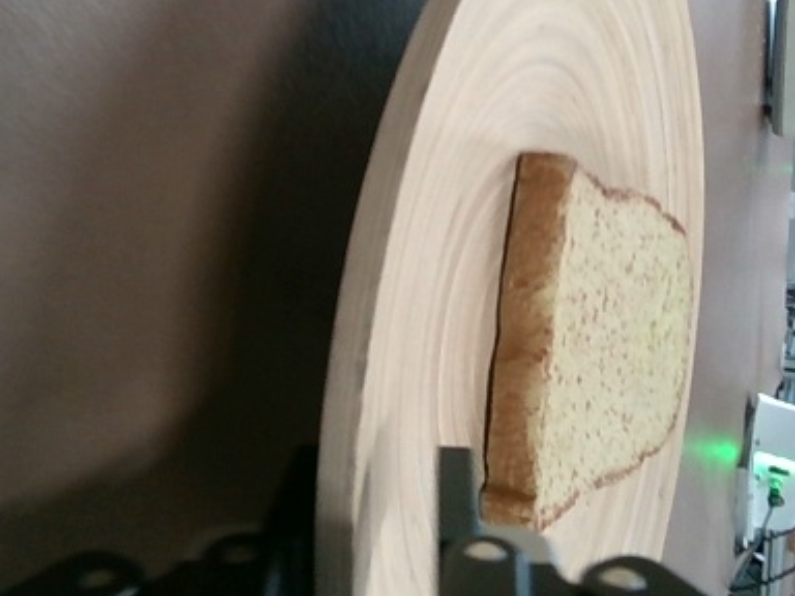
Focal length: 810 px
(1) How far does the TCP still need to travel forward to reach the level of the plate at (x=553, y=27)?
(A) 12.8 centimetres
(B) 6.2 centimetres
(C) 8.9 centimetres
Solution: C
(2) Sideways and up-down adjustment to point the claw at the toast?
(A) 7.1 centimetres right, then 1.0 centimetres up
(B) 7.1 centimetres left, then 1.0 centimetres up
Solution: A
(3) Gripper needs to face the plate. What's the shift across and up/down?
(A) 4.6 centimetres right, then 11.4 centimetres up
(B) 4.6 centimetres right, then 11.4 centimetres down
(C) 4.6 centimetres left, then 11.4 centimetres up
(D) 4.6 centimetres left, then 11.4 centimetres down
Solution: A
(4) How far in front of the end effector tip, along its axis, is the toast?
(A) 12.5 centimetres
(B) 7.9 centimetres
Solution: A
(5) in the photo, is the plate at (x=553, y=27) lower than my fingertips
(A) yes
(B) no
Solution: B
